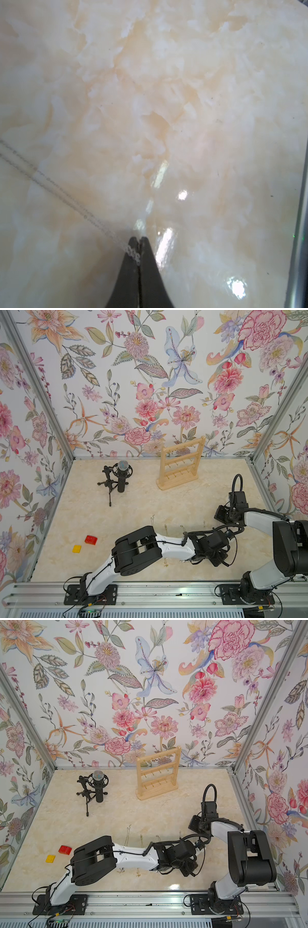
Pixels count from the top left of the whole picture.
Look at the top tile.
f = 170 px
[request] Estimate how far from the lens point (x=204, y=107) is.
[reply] Approx. 13.8 centimeters.
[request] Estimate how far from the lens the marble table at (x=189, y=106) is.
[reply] Approx. 13.4 centimeters.
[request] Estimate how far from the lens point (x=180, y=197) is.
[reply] Approx. 11.6 centimeters.
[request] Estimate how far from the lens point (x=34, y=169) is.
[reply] Approx. 9.3 centimeters.
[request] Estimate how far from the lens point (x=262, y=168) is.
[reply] Approx. 14.1 centimeters.
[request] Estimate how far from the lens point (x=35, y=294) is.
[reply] Approx. 8.2 centimeters.
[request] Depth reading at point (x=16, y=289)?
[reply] Approx. 8.0 centimeters.
